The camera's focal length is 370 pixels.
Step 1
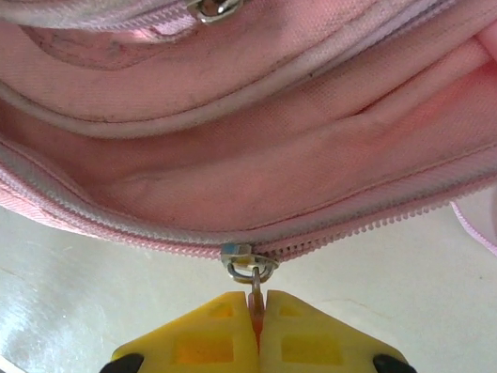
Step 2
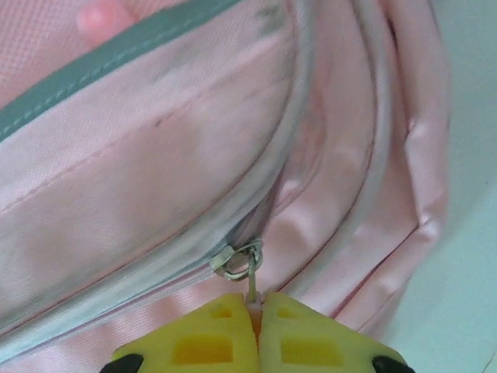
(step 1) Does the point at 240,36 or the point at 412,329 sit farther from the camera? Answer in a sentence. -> The more distant is the point at 412,329.
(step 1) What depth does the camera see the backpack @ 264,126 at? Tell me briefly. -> Close to 125 mm.
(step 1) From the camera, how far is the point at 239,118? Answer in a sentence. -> The camera is 127 mm from the point at 239,118.
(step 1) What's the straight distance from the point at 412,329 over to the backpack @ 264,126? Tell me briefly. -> 113 mm
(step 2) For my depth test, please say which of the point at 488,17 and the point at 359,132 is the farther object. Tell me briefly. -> The point at 488,17, by depth.
